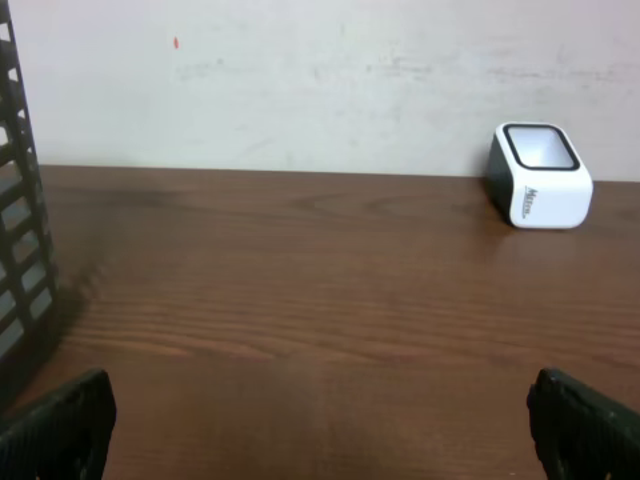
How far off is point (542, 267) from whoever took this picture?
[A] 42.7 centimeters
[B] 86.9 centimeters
[A] 42.7 centimeters
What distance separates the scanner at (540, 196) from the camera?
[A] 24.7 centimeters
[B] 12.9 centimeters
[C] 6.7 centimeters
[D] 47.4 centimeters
[D] 47.4 centimeters
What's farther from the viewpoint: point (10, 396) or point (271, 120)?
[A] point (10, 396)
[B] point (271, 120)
[B] point (271, 120)
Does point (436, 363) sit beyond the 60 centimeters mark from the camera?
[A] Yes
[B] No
[B] No
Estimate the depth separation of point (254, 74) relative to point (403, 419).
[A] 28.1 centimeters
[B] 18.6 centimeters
[A] 28.1 centimeters
